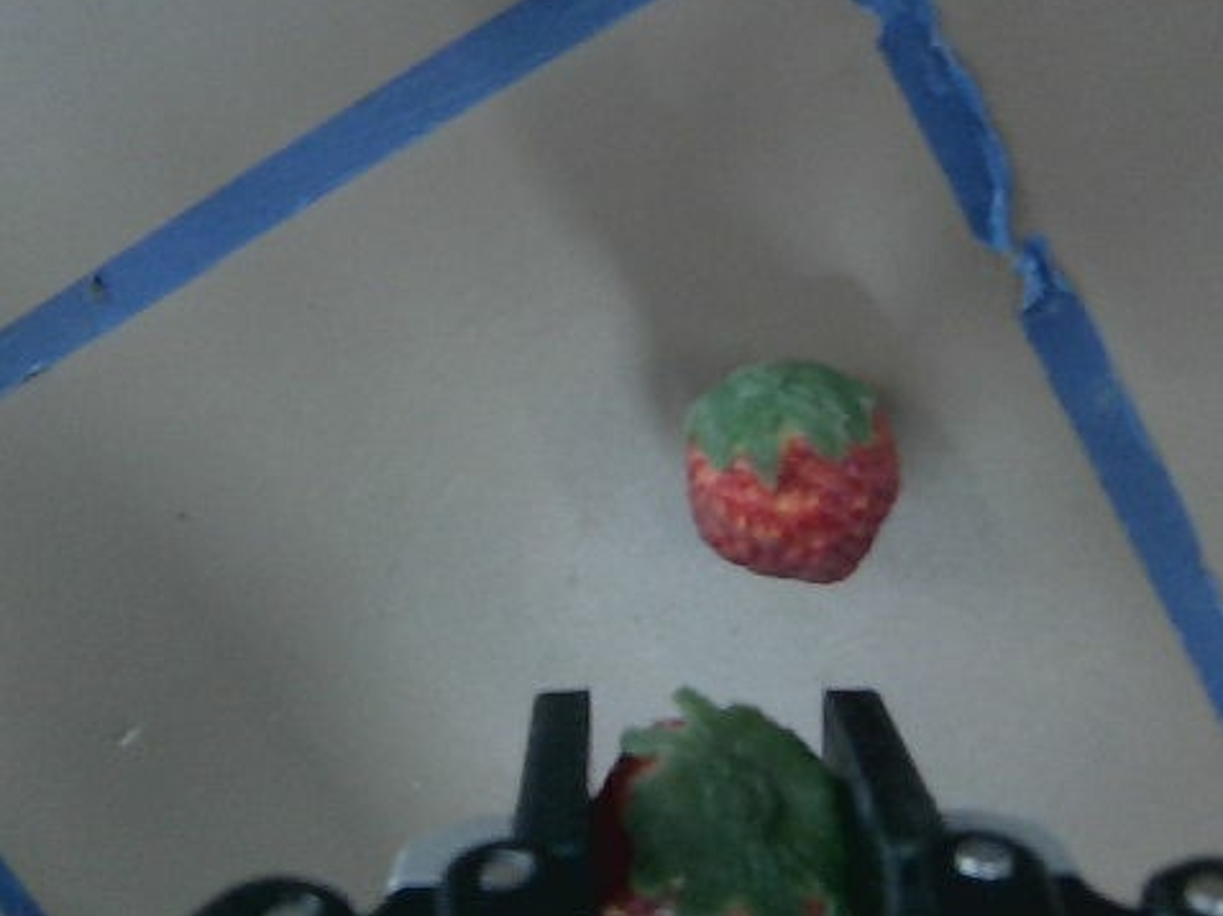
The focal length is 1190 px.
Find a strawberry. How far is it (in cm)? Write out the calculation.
Pixel: (794, 459)
Edges: (793, 362), (793, 576)
Size in pixels = 576 - 362 = 214 px
Actual size ≈ 3.1 cm
Depth = focal length × actual size / size in pixels = 1190 × 3.1 / 214 = 17.2 cm
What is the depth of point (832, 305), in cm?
18.5
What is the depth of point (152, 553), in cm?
21.7
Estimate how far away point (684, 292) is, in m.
0.188
